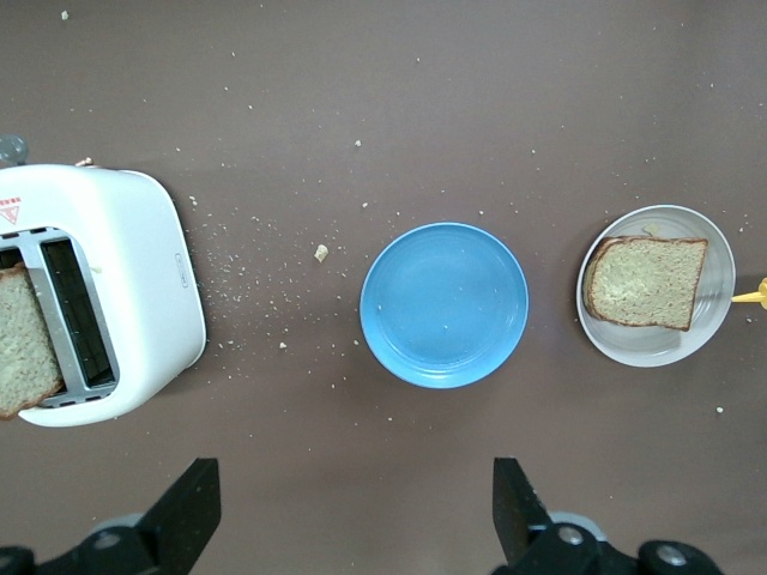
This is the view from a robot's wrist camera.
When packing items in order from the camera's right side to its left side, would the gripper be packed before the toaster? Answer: Yes
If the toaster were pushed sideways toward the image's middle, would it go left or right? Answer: Right
